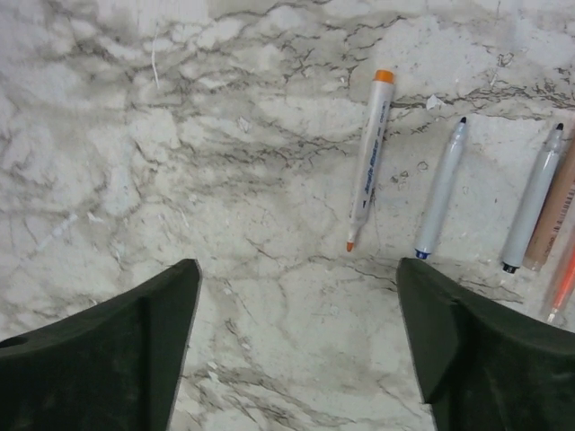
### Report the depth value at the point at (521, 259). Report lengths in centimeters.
21.2

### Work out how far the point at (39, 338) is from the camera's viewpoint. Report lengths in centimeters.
8.1

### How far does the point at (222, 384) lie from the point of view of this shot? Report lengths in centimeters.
31.7

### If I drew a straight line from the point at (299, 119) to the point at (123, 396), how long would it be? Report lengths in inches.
7.7

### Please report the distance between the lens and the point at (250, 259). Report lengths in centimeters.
28.6

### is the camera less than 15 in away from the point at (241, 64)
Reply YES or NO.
YES.

